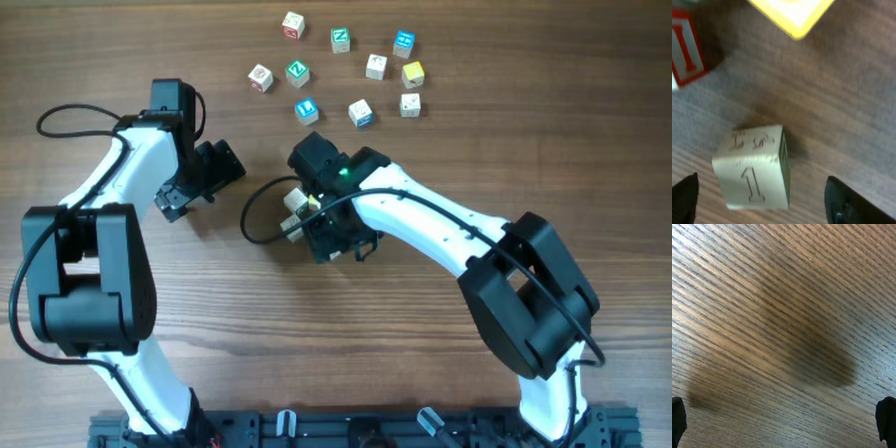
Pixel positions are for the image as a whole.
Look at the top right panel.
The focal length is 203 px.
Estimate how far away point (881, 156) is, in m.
0.106
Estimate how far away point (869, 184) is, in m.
0.114
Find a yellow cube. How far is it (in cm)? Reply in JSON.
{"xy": [791, 13], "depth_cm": 5.9}
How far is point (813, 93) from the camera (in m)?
0.098
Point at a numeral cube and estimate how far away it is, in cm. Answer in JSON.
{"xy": [752, 168], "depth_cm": 8.4}
